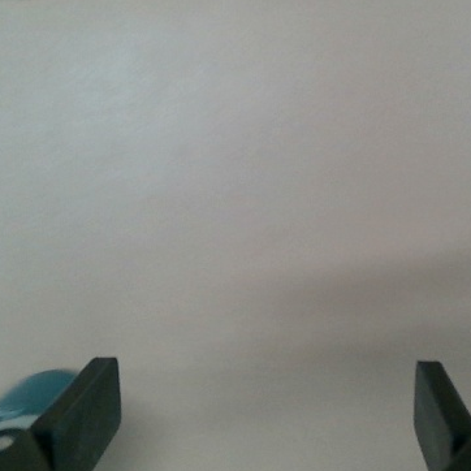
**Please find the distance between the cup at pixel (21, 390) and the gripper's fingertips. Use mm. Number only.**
295

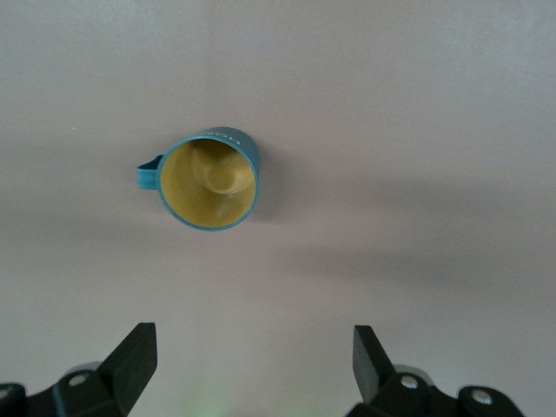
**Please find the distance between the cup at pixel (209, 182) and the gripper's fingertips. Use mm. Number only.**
229

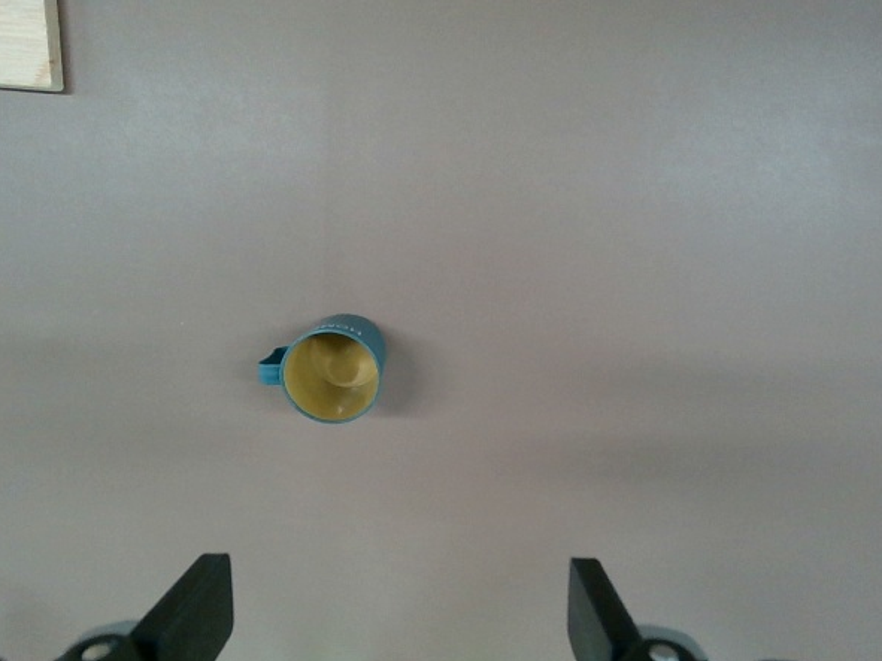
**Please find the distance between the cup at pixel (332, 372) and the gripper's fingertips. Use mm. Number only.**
416

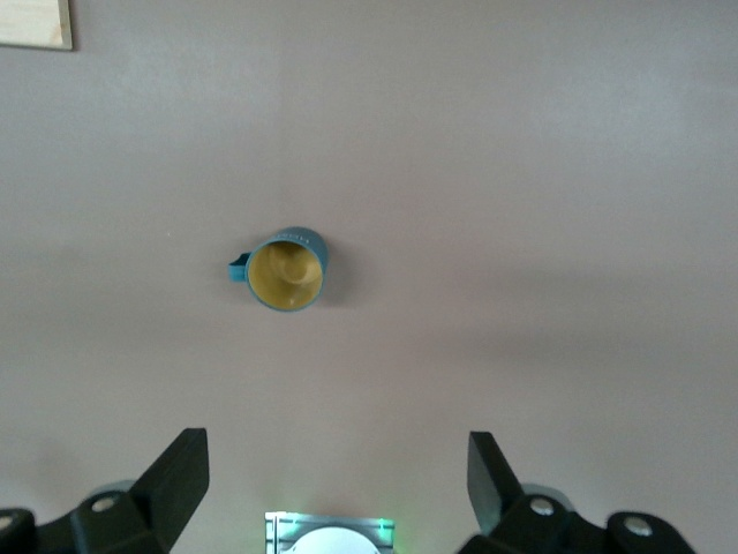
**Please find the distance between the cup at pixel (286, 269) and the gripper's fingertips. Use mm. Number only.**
415

